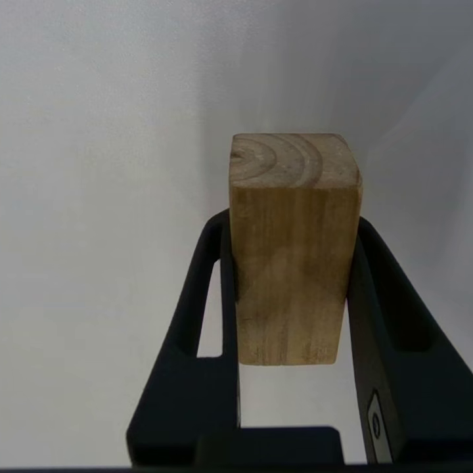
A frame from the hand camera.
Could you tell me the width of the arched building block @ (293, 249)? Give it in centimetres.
2.9
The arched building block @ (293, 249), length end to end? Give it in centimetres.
6.5
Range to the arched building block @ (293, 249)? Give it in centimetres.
10.2
